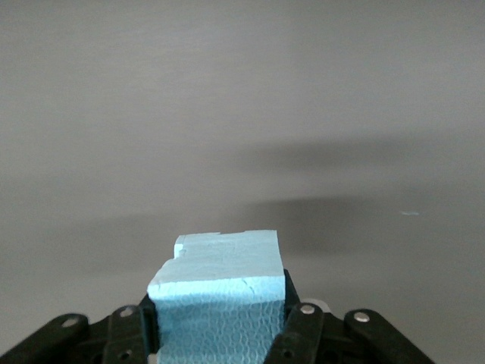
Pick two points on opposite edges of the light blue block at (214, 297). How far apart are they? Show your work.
Real span ≈ 5.7 cm
Edges: (150, 297), (284, 297)
Apparent span = 284 − 150 = 134 px
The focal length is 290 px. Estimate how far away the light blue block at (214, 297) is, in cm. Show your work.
Distance = focal length × real span ÷ apparent span = 290 × 5.7 ÷ 134 = 12.3 cm
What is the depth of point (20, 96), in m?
0.310
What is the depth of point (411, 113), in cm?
30.2
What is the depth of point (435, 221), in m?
0.331
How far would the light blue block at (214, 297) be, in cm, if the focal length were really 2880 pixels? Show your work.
Distance = focal length × real span ÷ apparent span = 2880 × 5.7 ÷ 134 = 122.5 cm
